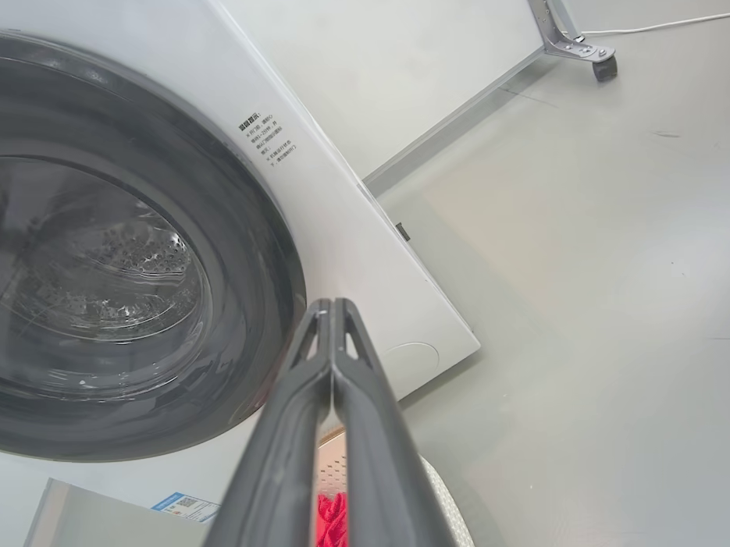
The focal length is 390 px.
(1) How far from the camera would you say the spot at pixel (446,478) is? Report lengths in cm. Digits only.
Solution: 51.0
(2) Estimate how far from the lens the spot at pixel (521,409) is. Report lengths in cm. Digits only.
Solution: 51.4
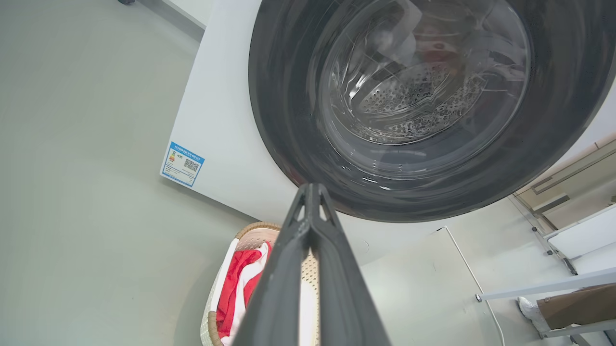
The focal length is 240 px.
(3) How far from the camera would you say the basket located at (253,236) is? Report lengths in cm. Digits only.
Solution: 46.6
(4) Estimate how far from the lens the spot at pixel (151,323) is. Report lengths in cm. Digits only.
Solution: 37.9
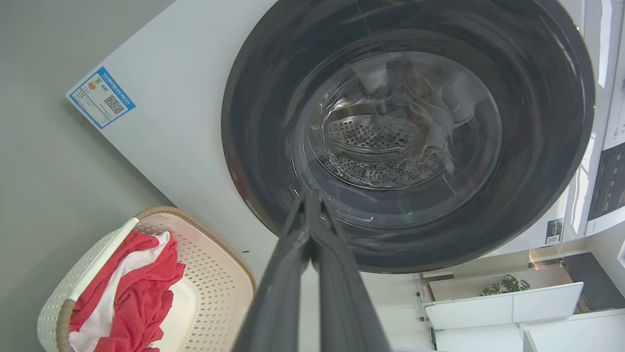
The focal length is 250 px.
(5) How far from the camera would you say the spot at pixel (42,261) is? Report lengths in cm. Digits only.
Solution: 32.6
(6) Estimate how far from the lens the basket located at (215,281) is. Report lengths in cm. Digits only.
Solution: 49.6
